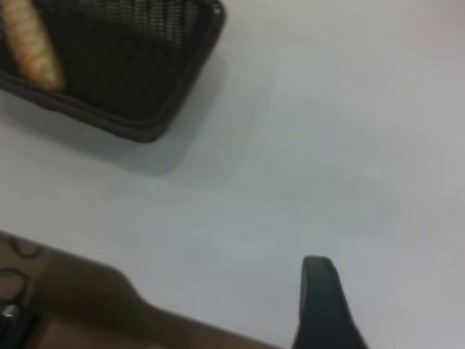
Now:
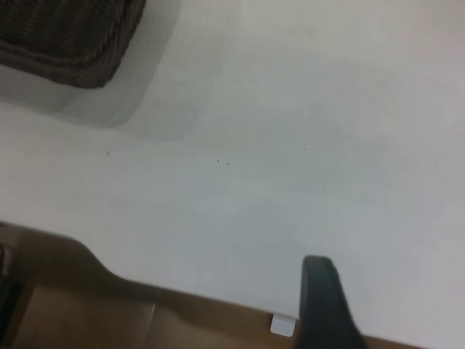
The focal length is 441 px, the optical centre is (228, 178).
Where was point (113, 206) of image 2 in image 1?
[153, 245]
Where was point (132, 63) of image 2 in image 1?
[180, 124]
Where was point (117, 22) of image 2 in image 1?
[176, 93]
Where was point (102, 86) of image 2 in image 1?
[155, 140]
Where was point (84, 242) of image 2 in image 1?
[126, 273]
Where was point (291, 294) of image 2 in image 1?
hidden
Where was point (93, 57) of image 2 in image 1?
[155, 120]
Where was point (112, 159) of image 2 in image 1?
[156, 204]
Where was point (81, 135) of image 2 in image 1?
[131, 181]
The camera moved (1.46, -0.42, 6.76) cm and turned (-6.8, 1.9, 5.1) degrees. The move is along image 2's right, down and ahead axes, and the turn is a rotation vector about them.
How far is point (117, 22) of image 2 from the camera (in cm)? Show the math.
Same point in image 1: (176, 93)
Lens distortion: small
Without the rotation = (176, 93) rotated by (6.8, -1.9, -5.1) degrees = (149, 43)
Shift in x = 149 − 117 = 32 px
Pixels from centre = 149 − 228 = -79 px
Depth = (focal length × move right − pixels from centre × move ahead) / shift = (441 × 1.46 − (-79) × 6.76) / 32 = (643.86 − (-534.04)) / 32 = 1177.9 / 32 = 36.8 cm
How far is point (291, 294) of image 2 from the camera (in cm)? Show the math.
Same point in image 1: hidden, so can't triangulate
Depth by eye ≈ 40.1 cm
